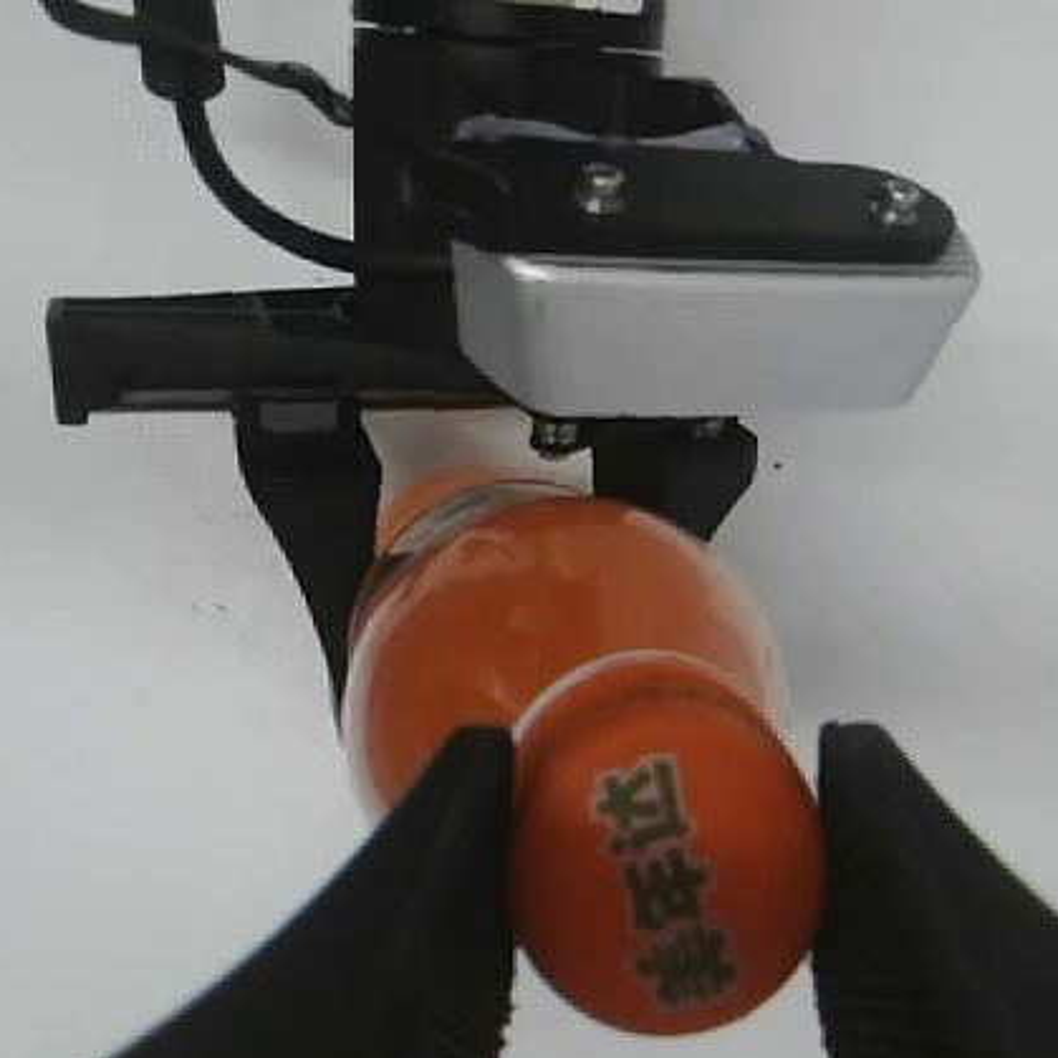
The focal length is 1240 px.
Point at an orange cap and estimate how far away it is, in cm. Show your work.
Location: (667, 826)
Opposite edges: (669, 655), (669, 1034)
Apparent span = 1034 − 655 = 379 px
Actual span ≈ 3.4 cm
Distance = focal length × actual span / apparent span = 1240 × 3.4 / 379 = 11.1 cm
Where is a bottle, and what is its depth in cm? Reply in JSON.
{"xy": [534, 607], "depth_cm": 15.2}
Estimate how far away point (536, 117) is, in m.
0.202
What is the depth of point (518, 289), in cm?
15.1
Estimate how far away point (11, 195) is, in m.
0.302
